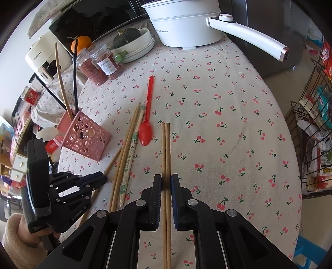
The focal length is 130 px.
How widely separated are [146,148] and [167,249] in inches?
6.42

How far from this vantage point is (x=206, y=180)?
175mm

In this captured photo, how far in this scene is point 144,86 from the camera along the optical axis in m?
0.287

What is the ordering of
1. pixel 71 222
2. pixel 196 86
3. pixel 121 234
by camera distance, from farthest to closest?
pixel 196 86 → pixel 71 222 → pixel 121 234

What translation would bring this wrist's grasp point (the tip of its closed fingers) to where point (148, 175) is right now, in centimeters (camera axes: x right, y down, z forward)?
(-3.1, 1.2, 7.5)

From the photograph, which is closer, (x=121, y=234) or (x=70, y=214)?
(x=121, y=234)

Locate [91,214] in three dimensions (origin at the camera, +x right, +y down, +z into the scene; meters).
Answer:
(-0.160, 0.146, 0.206)

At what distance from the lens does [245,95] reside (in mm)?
203

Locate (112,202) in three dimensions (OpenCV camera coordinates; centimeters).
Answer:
(-9.8, 10.3, 19.8)

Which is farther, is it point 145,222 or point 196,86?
point 196,86

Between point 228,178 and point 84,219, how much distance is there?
29.6cm

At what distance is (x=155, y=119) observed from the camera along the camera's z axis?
0.242m

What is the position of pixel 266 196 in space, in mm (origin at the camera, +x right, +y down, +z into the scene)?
(145, 74, 133)

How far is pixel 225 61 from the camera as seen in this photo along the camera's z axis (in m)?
0.249

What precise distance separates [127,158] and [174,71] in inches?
9.10

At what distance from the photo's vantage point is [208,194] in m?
0.166

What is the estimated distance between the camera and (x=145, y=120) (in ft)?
0.794

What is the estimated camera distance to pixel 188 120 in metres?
0.220

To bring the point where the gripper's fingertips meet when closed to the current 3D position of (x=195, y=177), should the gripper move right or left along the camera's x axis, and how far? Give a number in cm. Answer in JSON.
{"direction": "right", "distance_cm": 4.1}

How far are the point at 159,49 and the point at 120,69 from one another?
147 millimetres

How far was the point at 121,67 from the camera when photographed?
0.335m

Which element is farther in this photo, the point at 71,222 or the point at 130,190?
the point at 130,190

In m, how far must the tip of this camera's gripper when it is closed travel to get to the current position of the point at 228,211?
0.075

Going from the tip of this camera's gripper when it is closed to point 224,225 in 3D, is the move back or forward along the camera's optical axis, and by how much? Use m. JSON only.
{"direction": "back", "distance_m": 0.071}

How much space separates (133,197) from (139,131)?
0.119m

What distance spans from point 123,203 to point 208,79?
0.979ft

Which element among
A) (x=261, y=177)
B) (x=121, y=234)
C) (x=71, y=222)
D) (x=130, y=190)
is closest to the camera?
(x=121, y=234)
